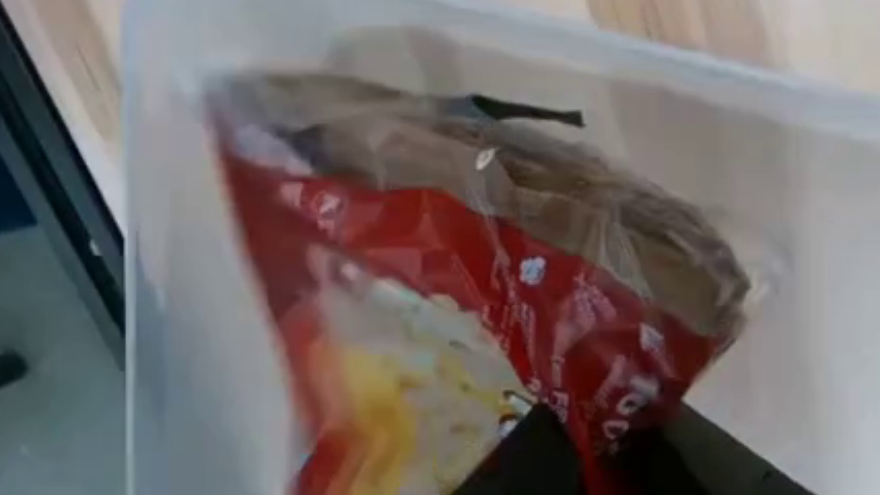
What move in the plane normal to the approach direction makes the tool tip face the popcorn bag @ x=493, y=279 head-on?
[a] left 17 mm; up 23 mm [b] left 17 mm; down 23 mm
a
